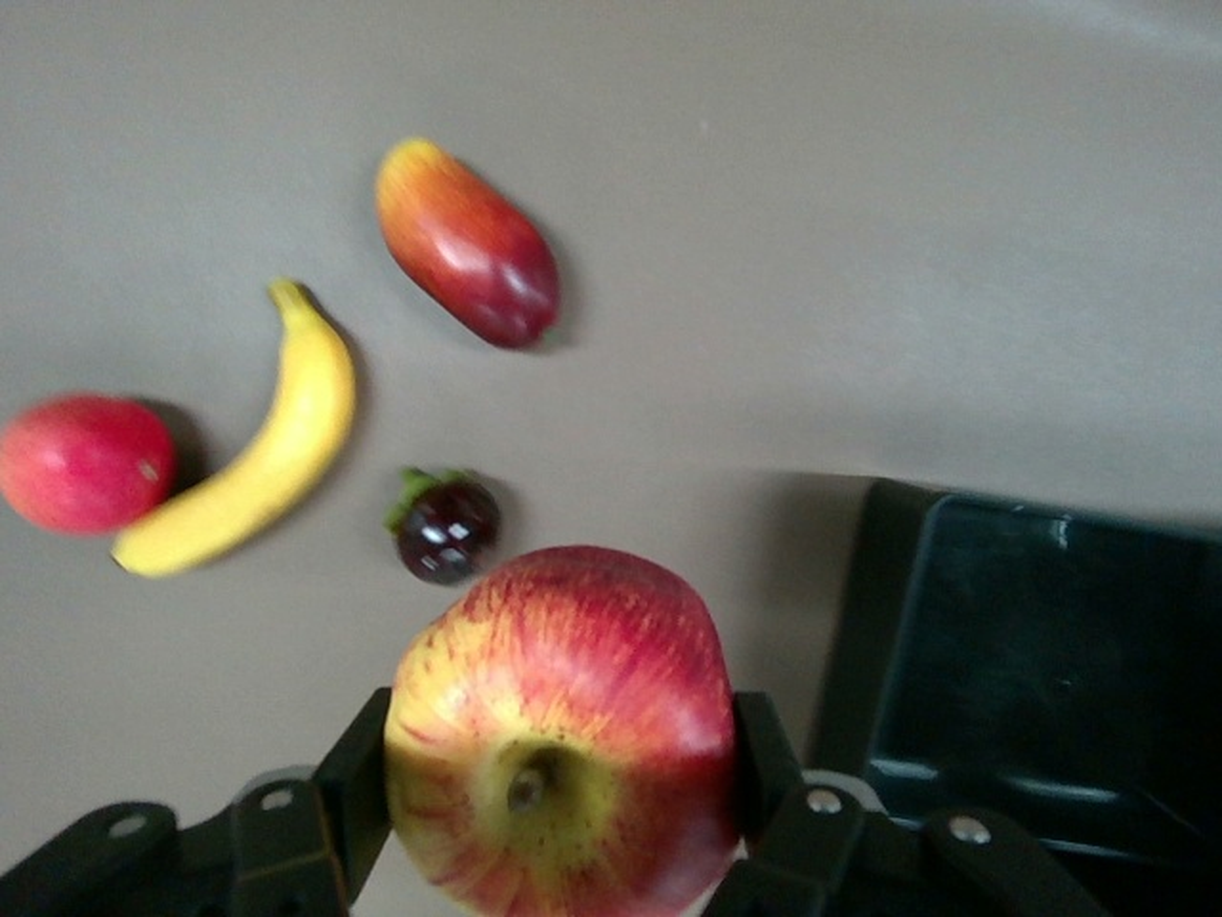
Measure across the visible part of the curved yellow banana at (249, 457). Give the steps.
Actual size: about 16.4 cm
Edges: (181, 571), (329, 325)
Size in the image = sqrt((329 - 181)^2 + (571 - 325)^2) = 287 px
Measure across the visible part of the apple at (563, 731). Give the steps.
Actual size: about 6.2 cm
Edges: (386, 731), (734, 731)
Size in the image = 734 - 386 = 348 px
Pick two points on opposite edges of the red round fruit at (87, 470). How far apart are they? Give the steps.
Actual size: about 7.4 cm
Edges: (87, 394), (87, 533)
Size in the image = 533 - 394 = 139 px
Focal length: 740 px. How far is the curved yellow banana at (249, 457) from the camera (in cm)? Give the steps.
Distance = focal length * actual size / size in the image = 740 * 16.4 / 287 = 42.3 cm
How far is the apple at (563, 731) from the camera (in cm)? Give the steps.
Distance = focal length * actual size / size in the image = 740 * 6.2 / 348 = 13.2 cm
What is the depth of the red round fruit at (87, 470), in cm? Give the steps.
Distance = focal length * actual size / size in the image = 740 * 7.4 / 139 = 39.4 cm
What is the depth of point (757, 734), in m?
0.136
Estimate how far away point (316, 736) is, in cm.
46.5
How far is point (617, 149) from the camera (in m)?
0.414
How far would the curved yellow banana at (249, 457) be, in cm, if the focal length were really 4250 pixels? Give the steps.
Distance = focal length * actual size / size in the image = 4250 * 16.4 / 287 = 242.9 cm
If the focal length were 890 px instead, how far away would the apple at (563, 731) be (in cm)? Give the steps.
Distance = focal length * actual size / size in the image = 890 * 6.2 / 348 = 15.9 cm
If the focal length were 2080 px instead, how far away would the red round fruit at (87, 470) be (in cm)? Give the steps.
Distance = focal length * actual size / size in the image = 2080 * 7.4 / 139 = 110.7 cm
